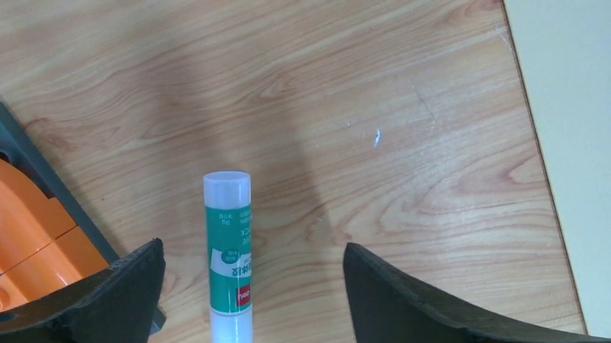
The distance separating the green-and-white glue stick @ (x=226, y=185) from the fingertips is 0.029 metres.
